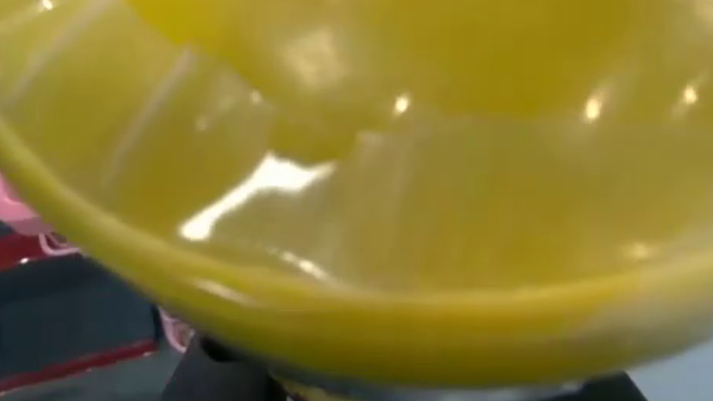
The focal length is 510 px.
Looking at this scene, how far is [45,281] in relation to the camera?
88.6cm

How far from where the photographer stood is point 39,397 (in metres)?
0.899

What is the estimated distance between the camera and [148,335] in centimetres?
87.8

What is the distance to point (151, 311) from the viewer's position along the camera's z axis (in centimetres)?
89.5

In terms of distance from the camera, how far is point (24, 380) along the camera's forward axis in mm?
844

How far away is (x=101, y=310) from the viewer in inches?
34.68

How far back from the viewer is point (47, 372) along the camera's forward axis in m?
0.857

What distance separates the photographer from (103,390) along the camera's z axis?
0.942m
